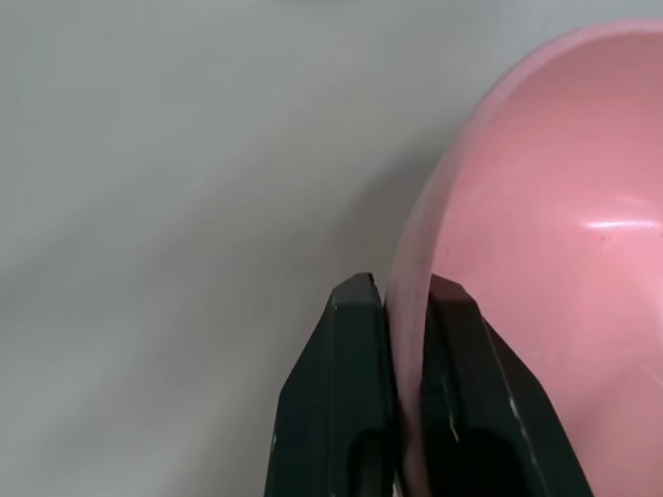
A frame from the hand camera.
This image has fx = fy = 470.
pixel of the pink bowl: (587, 259)
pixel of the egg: Egg not visible
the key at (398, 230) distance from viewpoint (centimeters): Not in view
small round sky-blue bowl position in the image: Not visible
